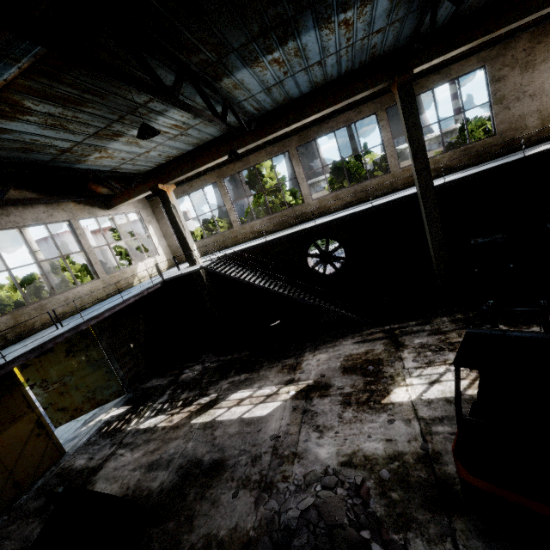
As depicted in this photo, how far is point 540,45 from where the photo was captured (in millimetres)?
10055

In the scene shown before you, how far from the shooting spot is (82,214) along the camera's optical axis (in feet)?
38.7

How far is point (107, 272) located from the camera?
143 feet

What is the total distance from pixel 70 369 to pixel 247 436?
8487mm

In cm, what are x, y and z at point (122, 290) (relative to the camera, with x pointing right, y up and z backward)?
(-702, -69, -1266)

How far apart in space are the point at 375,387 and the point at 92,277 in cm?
3909

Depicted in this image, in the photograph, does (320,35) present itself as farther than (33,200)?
No

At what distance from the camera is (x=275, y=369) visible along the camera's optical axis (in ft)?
31.9

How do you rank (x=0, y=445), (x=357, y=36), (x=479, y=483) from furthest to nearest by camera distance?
(x=357, y=36)
(x=0, y=445)
(x=479, y=483)

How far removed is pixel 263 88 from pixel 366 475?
1229cm

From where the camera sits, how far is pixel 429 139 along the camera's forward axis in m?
48.1

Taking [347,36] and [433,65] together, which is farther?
[433,65]

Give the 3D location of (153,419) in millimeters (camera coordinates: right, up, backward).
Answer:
(-4152, -4945, -9391)

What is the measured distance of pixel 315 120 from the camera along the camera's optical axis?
40.8 ft

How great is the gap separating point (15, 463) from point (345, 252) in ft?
46.9

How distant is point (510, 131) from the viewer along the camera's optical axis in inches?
433

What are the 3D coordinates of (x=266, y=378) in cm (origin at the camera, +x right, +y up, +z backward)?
(-28, -354, -939)

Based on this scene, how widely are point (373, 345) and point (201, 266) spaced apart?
7.06m

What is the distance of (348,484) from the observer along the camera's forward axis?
5.12 meters

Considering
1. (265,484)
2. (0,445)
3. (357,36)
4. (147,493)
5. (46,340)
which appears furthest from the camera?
(357,36)

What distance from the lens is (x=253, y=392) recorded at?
29.2ft

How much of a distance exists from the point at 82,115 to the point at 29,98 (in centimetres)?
152
